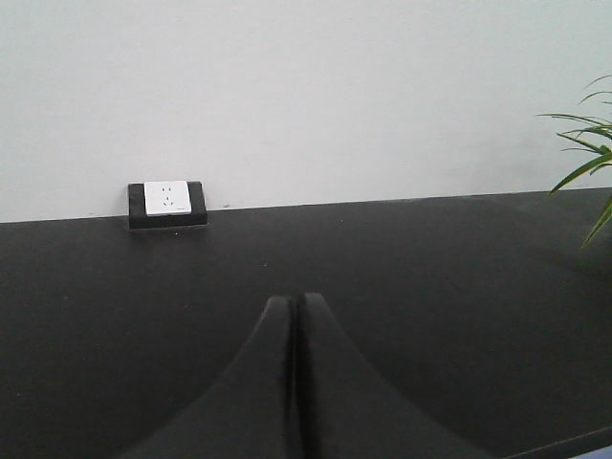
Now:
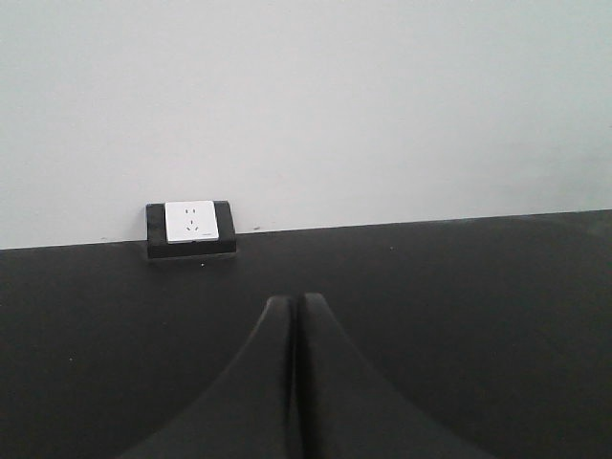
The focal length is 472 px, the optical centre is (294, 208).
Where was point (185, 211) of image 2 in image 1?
[162, 189]
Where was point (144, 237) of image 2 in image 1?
[126, 212]
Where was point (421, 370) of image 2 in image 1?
[349, 305]
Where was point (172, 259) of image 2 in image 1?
[150, 230]
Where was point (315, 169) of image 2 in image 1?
[278, 153]
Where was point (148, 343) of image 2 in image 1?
[128, 289]
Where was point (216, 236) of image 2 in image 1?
[189, 210]
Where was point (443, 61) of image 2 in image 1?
[389, 59]
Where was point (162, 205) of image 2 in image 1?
[141, 184]
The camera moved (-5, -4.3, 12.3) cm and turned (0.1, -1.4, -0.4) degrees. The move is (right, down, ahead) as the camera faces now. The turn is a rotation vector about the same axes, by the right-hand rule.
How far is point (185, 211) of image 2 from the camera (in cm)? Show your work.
Match in image 1: (162, 189)
Lens distortion: small
Without the rotation = (162, 189) rotated by (-0.1, 1.4, 0.4) degrees = (174, 189)
Parallax in y = 189 − 211 = -22 px
Pixels from centre = 189 − 208 = -19 px
Depth = (focal length × move down − pixels from centre × move ahead) ÷ parallax = (472 × (-4.3) − (-19) × 12.3) ÷ (-22) = (-2029.6 − (-233.7)) ÷ (-22) = -1795.9 ÷ (-22) = 81.6 cm
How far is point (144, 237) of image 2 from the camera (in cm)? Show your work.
Match in image 1: (126, 212)
Lens distortion: small
Without the rotation = (126, 212) rotated by (-0.1, 1.4, 0.4) degrees = (139, 212)
Parallax in y = 212 − 237 = -25 px
Pixels from centre = 212 − 208 = 4 px
Depth = (focal length × move down − pixels from centre × move ahead) ÷ parallax = (472 × (-4.3) − 4 × 12.3) ÷ (-25) = (-2029.6 − 49.2) ÷ (-25) = -2078.8 ÷ (-25) = 83.2 cm
